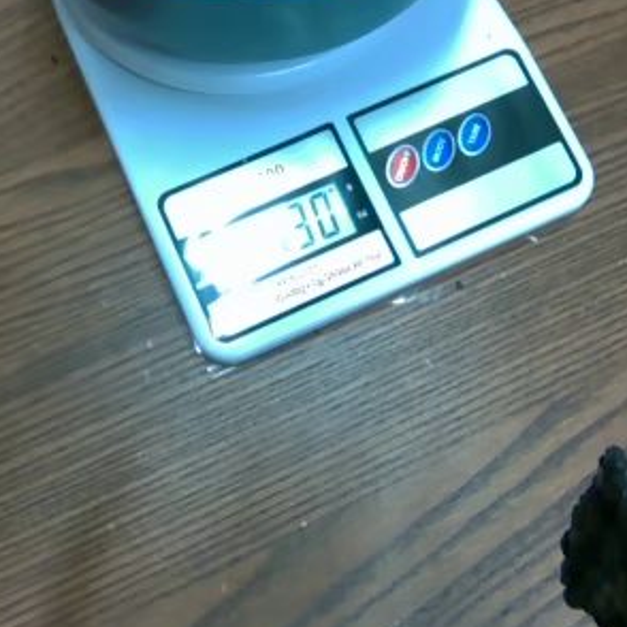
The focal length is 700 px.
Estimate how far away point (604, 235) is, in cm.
25.3
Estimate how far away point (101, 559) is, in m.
0.225
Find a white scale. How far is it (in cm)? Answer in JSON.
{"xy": [338, 169], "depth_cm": 24.1}
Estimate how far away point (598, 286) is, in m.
0.248
